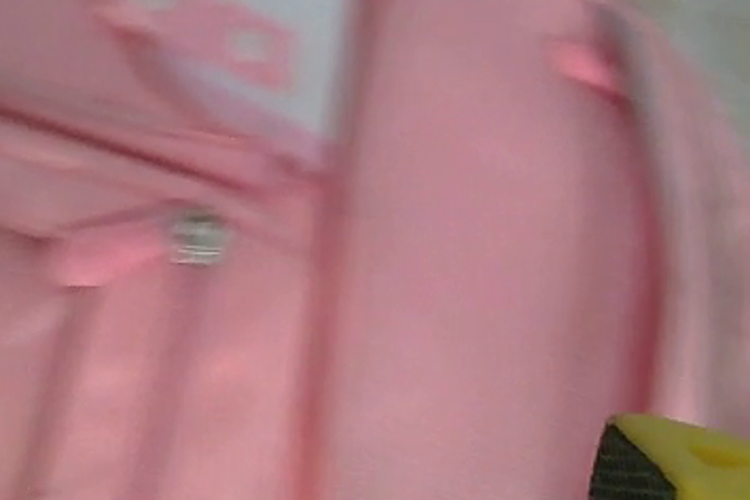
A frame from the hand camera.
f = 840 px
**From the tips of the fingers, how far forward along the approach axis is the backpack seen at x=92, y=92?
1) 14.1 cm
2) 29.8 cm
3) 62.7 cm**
1)

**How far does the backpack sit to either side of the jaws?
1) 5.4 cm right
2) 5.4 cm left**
2)

